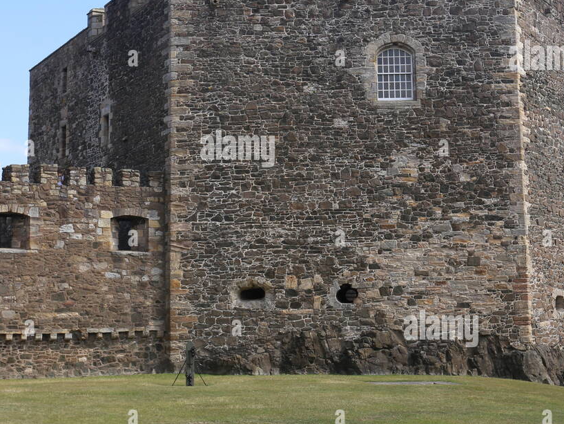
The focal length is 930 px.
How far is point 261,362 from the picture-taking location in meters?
25.2

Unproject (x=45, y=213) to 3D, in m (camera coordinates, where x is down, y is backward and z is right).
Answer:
(0.04, -24.40, -6.24)

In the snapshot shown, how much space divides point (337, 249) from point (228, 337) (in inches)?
151

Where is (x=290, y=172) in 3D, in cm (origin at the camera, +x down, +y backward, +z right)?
(-110, -2607, 23)

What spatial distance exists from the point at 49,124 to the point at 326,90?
14.1 m

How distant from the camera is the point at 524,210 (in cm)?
2624

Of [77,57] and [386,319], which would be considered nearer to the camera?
[386,319]

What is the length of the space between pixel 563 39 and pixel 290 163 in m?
10.3

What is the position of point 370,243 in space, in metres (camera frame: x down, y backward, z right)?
(0.87, -25.89, 2.43)

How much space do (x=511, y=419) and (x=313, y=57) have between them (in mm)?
13103

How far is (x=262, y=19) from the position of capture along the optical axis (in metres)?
26.5

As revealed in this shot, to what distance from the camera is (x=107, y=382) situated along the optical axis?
22.5 metres

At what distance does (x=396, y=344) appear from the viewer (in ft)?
83.7

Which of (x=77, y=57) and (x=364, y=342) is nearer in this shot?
(x=364, y=342)

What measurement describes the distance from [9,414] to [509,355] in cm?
1430

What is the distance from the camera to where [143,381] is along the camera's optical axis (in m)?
22.8

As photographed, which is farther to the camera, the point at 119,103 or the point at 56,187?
the point at 119,103

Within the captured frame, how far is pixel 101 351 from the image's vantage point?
25.1m

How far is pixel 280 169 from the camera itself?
2608cm

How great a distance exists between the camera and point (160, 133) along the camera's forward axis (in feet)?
87.9

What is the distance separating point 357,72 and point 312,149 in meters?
2.53
